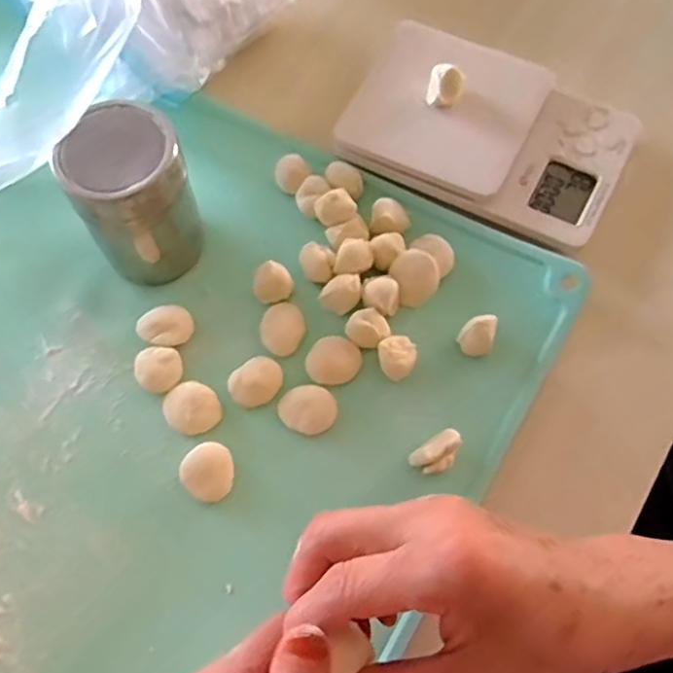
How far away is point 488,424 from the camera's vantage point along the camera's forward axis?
1.202 feet

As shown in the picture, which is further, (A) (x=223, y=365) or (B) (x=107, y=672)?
(A) (x=223, y=365)

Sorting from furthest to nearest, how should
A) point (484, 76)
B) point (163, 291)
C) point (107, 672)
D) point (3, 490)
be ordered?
point (484, 76)
point (163, 291)
point (3, 490)
point (107, 672)

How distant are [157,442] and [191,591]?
91 mm

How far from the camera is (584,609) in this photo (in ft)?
0.739

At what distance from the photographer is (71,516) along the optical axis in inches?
13.59

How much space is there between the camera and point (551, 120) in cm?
45.1

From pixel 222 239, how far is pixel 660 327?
28.7cm

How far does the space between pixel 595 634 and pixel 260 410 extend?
0.699 feet

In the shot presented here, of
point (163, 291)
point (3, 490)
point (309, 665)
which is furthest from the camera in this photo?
point (163, 291)

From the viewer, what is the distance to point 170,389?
372 millimetres

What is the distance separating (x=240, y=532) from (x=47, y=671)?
12.5cm

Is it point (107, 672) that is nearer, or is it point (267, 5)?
point (107, 672)

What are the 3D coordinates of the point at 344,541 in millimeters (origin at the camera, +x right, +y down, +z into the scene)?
(3, 82, 241)

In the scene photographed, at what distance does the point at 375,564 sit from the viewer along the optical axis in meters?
0.224

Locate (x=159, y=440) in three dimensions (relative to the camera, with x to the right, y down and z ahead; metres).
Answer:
(-0.108, 0.063, 0.367)

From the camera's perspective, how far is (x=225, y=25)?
44.6cm

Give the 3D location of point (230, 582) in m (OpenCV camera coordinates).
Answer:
(-0.060, 0.137, 0.331)

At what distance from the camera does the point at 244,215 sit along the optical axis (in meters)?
0.428

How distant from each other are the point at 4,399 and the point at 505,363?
1.008ft

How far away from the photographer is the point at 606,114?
1.487 ft

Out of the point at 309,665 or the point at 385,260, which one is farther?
the point at 385,260

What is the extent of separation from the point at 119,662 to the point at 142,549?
0.061m
